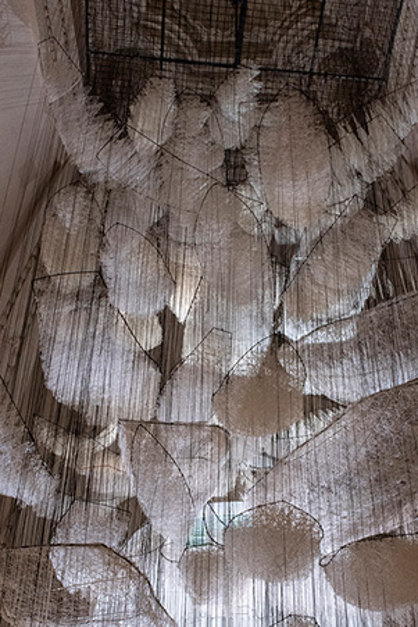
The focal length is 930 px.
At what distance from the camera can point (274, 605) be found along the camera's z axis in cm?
525

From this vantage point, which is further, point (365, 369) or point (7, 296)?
point (7, 296)

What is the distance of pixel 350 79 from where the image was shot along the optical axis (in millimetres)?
7636

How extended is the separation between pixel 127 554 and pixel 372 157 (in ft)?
9.67

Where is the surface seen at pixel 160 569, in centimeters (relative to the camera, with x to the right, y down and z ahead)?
(-30, 153, 544)

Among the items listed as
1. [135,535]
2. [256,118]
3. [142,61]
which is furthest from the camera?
[142,61]

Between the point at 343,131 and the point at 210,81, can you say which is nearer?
the point at 343,131

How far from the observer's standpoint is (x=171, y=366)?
775cm

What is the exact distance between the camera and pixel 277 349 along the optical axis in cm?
502

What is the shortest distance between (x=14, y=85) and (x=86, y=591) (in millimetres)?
4616

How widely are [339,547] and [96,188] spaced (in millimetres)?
3093

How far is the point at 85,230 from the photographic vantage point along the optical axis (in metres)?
6.24

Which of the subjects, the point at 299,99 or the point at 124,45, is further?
the point at 124,45

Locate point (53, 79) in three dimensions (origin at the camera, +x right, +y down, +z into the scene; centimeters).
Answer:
(-97, -143, 616)

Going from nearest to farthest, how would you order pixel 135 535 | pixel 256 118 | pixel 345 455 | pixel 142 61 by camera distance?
pixel 345 455, pixel 135 535, pixel 256 118, pixel 142 61

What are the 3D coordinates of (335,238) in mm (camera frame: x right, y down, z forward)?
(737, -423, 5507)

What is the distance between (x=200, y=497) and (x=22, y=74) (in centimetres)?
415

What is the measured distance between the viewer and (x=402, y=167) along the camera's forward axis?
832cm

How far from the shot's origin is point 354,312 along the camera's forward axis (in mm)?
5510

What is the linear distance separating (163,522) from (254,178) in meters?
2.59

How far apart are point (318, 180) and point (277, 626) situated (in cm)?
264

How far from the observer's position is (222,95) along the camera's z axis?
6501mm

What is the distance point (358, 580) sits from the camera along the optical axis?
4440mm
